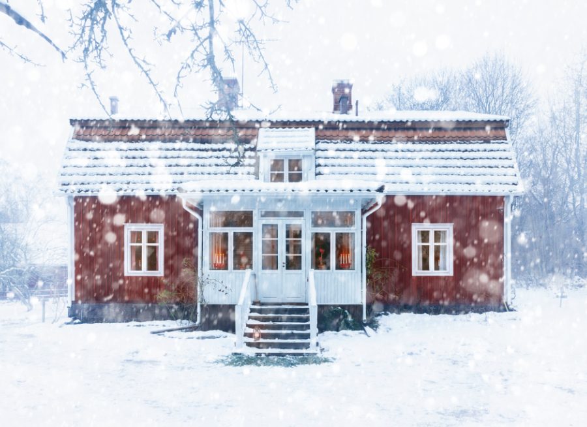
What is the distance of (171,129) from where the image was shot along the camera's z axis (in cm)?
1716

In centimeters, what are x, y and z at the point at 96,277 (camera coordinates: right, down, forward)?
(-584, 190, 1620)

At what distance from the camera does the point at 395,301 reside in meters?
16.1

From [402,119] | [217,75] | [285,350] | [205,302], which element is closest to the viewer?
[217,75]

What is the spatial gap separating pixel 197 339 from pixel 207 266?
1.99 metres

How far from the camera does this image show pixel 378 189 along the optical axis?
13664mm

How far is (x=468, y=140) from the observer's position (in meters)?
17.0

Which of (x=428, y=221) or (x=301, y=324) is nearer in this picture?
(x=301, y=324)

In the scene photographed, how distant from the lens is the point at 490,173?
16.1 m

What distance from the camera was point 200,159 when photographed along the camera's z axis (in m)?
16.4

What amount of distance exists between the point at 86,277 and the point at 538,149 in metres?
26.1

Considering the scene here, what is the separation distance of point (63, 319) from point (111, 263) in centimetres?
319

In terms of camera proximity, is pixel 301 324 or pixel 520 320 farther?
pixel 520 320

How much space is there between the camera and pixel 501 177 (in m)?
16.0

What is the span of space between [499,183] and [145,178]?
1040 centimetres

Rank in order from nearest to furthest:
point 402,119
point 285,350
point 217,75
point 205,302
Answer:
point 217,75, point 285,350, point 205,302, point 402,119

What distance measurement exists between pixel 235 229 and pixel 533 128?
2611 cm

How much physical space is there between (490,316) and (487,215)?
9.68 feet

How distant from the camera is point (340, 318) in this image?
14.4 meters

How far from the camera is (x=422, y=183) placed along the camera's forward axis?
1595cm

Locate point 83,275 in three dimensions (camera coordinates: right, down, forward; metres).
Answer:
(-6.21, 1.84, 16.20)

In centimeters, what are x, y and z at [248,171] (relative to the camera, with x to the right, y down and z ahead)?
(-132, -125, 1620)

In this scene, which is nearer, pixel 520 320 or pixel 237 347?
pixel 237 347
